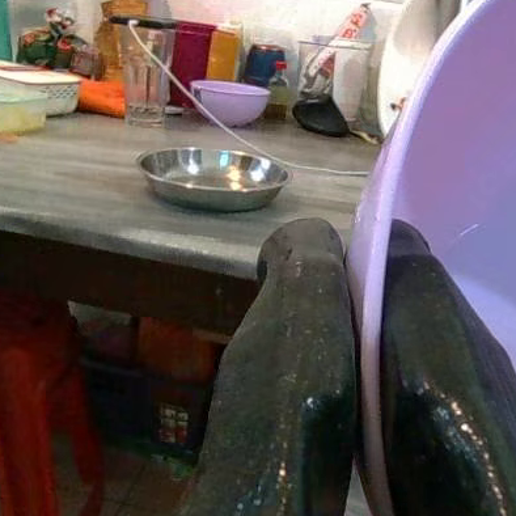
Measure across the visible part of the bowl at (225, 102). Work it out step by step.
Actual size ≈ 11.3 cm
Opposite edges: (197, 100), (264, 107)
Size in pixels = √((264 - 197)² + (107 - 100)²) = 67 px
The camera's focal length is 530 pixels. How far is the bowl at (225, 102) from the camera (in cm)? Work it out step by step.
Depth = focal length × actual size / size in pixels = 530 × 11.3 / 67 = 89.4 cm
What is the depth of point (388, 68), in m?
0.823
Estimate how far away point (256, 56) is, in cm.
100.4
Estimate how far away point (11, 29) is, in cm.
96.4
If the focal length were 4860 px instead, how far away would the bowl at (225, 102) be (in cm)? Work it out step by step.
Depth = focal length × actual size / size in pixels = 4860 × 11.3 / 67 = 819.7 cm
